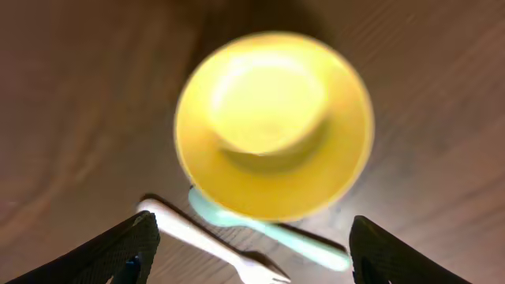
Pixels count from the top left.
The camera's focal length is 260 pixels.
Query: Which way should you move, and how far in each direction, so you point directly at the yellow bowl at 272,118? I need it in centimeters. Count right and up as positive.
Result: +1.6, +0.6
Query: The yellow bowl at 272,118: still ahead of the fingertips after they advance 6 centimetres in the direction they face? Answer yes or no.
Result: yes
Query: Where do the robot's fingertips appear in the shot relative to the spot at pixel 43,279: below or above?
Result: above
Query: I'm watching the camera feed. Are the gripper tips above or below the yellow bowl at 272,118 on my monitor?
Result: below
